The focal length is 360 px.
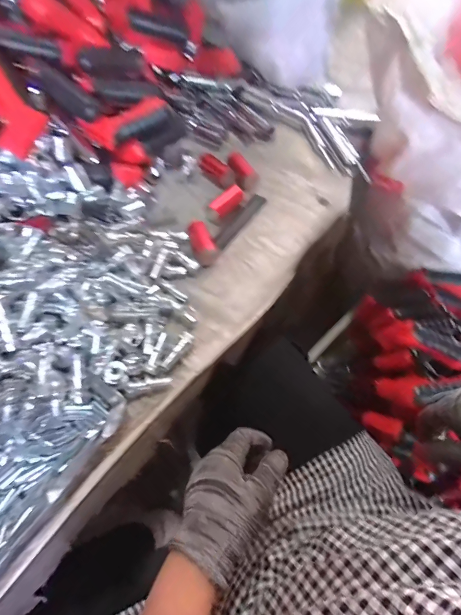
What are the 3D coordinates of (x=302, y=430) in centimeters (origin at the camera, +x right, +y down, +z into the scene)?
(13.0, 22.3, 65.5)

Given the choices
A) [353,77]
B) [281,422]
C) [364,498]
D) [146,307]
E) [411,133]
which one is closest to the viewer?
[146,307]

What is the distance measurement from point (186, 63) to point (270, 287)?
46.4 cm

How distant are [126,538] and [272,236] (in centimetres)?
60.2

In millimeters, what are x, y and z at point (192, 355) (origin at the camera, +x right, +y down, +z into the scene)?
(-46, 58, 441)

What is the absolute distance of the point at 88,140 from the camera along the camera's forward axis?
1.828 ft

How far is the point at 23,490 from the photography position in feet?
1.15

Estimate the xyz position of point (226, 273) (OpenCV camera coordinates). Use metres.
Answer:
(-0.006, -0.047, 0.501)

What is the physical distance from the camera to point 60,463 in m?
0.36

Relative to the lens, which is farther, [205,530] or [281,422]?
[281,422]

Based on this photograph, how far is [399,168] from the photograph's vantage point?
59.8cm

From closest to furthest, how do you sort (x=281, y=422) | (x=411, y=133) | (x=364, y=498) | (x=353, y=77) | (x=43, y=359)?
(x=43, y=359) < (x=364, y=498) < (x=411, y=133) < (x=281, y=422) < (x=353, y=77)

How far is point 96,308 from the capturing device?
408mm

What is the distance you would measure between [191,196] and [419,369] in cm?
48.0

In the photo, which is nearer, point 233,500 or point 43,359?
point 233,500

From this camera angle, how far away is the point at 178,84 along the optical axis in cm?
66.6

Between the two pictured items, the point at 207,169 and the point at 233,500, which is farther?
the point at 207,169

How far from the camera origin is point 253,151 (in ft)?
2.15

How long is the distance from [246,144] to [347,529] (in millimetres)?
614

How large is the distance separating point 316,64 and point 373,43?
28.7 centimetres

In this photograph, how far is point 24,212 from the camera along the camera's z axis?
19.25 inches

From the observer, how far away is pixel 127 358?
1.333 ft

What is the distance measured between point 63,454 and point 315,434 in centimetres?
43.1
